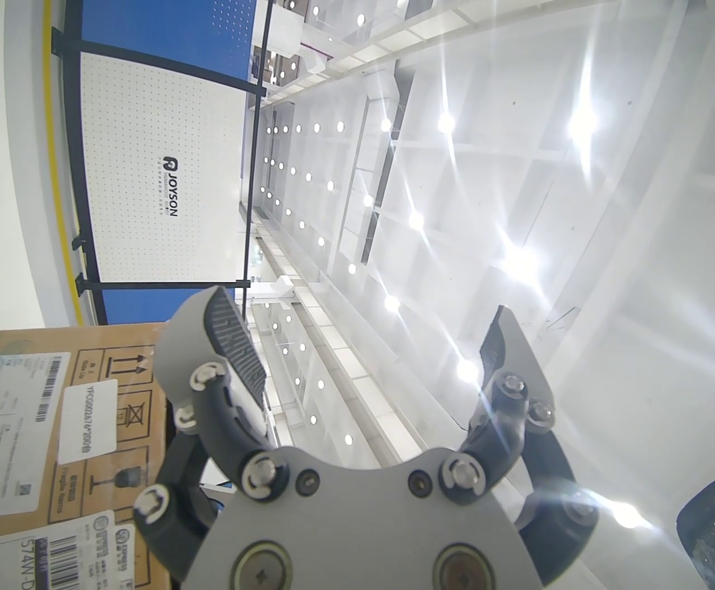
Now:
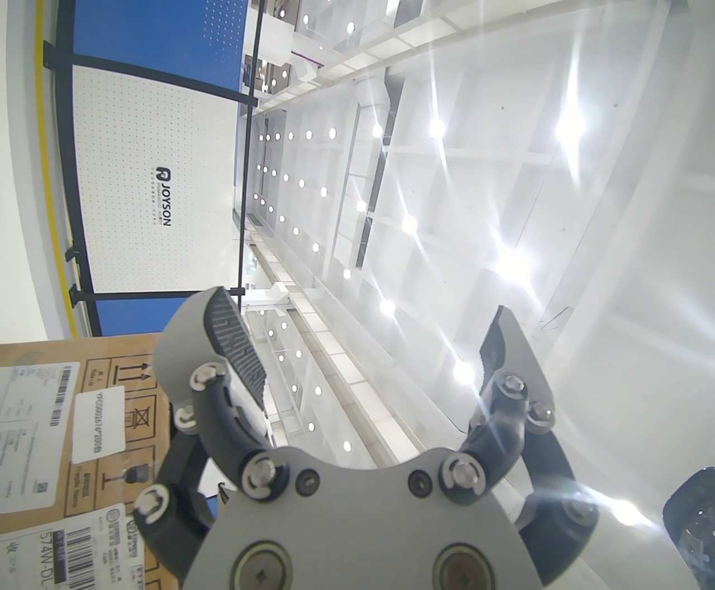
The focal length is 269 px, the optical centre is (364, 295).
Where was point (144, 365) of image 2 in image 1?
[140, 357]
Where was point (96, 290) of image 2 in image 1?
[102, 280]
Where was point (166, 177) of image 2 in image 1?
[173, 167]
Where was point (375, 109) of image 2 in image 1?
[384, 103]
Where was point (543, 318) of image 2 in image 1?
[549, 318]
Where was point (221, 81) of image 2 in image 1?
[230, 70]
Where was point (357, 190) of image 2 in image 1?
[364, 184]
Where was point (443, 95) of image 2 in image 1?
[454, 89]
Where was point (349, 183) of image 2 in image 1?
[356, 177]
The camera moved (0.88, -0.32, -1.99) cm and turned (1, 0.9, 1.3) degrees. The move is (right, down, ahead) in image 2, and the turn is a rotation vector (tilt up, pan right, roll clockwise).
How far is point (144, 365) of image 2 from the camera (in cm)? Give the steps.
Same point in image 1: (140, 357)
Lens distortion: too large to triangulate
Depth by eye: about 20.5 cm
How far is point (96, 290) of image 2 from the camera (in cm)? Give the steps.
Same point in image 1: (102, 280)
Lens distortion: too large to triangulate
Depth by eye: about 188.4 cm
